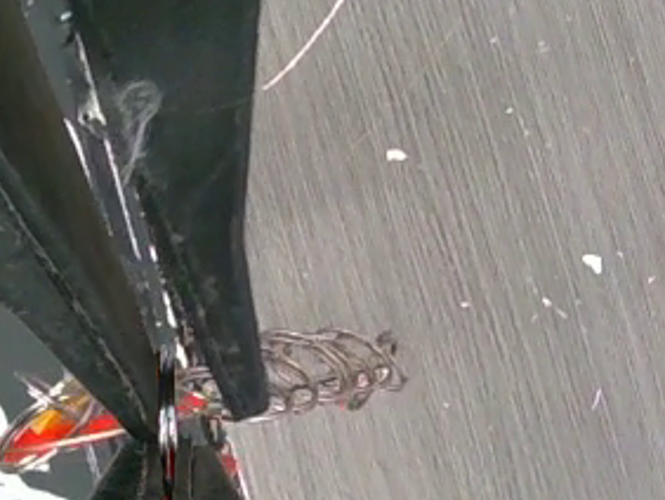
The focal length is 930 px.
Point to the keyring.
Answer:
(317, 373)

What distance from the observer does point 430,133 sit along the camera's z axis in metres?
0.466

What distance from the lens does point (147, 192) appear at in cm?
9.8

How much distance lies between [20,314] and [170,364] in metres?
0.033

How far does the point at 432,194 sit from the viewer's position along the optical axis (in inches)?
18.27

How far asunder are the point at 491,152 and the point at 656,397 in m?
0.140

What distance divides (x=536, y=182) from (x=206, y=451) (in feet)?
1.180

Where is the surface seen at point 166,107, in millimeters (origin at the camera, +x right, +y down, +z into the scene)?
(-16, -14, 90)

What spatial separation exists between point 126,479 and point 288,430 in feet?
1.124

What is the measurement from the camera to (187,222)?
103 mm

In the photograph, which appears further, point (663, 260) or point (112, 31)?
point (663, 260)

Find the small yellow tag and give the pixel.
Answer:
(55,418)

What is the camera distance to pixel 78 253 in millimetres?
104

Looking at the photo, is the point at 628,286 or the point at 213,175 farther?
the point at 628,286

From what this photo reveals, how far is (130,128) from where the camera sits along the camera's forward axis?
3.56 inches

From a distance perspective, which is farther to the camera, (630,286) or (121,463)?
(630,286)

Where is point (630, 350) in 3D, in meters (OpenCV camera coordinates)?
(0.139, 0.049, 0.462)

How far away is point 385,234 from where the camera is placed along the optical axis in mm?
461

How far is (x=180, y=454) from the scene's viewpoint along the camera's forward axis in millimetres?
128
